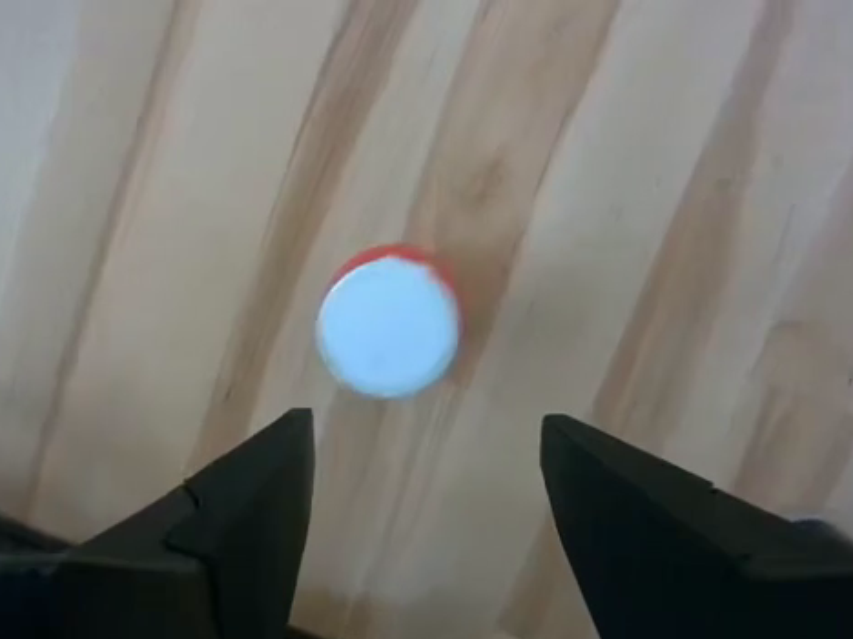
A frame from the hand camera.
Relative to where the gripper currently aims, the white cap lies 0.01 m left and 0.02 m up.
In the pointing direction, the distance still to close between the jaws and the white cap is 0.01 m.
